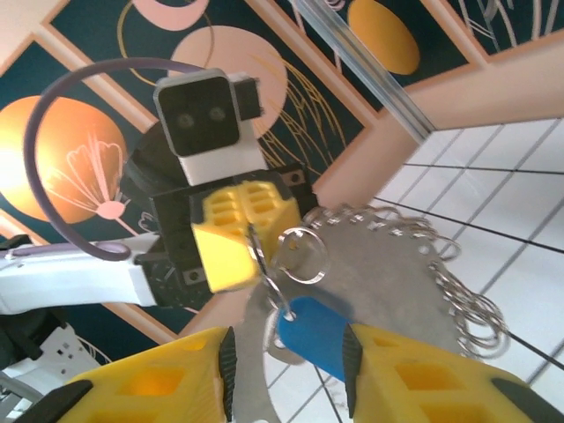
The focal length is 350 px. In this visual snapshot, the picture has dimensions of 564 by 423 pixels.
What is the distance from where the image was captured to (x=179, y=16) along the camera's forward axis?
70.3cm

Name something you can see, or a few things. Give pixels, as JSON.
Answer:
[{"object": "blue key", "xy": [313, 333]}]

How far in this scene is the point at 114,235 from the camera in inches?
29.56

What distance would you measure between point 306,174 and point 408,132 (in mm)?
682

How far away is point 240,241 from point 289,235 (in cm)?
2.2

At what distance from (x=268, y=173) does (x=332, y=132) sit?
0.626 meters

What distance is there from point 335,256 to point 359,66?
0.719m

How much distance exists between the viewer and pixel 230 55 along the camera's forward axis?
73.5 centimetres

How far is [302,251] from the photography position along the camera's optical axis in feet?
0.499

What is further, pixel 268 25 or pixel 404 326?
pixel 268 25

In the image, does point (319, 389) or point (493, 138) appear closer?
point (319, 389)

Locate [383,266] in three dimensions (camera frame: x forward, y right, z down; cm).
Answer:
(15.6, 4.6, 2.3)

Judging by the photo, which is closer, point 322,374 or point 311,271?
point 311,271

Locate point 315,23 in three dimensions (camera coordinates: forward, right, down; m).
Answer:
(0.743, 0.073, -0.412)

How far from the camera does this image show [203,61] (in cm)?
72.7

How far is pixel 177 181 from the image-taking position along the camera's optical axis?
27.4 centimetres

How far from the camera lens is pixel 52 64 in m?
0.674

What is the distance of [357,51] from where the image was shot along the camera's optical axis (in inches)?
29.71
